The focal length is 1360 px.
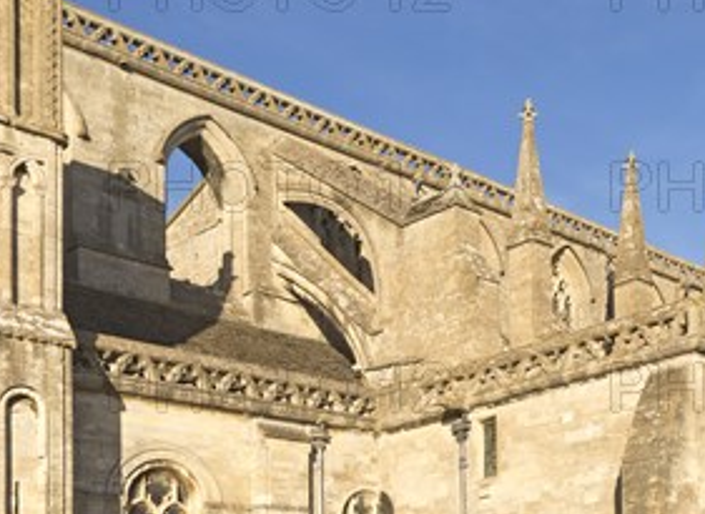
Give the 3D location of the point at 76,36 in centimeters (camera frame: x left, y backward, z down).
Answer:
(578, -2869, -462)

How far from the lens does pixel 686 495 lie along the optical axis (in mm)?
20745

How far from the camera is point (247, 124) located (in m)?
32.1

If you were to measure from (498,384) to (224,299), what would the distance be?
26.7 feet

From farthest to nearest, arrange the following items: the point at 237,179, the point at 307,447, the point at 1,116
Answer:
the point at 237,179 > the point at 307,447 > the point at 1,116

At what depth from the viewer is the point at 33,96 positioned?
22.6 meters

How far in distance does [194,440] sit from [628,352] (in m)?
7.66

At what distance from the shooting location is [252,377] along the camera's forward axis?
81.8ft

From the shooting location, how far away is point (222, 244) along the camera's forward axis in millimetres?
31624

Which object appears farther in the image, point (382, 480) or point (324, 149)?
point (324, 149)

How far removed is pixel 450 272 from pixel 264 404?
5428mm

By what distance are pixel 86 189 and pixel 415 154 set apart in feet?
37.3

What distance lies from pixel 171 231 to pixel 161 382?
10.7m

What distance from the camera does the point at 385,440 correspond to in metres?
27.3

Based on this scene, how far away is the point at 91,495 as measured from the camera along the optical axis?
2209 cm

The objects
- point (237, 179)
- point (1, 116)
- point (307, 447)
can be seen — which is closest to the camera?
point (1, 116)

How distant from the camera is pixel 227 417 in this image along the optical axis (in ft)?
80.4

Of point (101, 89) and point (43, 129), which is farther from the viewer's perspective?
point (101, 89)

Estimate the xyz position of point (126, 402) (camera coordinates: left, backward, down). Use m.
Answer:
(3.83, -23.03, 2.47)

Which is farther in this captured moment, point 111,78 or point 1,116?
point 111,78

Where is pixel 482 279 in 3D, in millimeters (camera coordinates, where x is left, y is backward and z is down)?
(-2685, -28029, 468)

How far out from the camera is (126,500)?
74.4 feet

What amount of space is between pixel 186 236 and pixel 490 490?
11742 mm
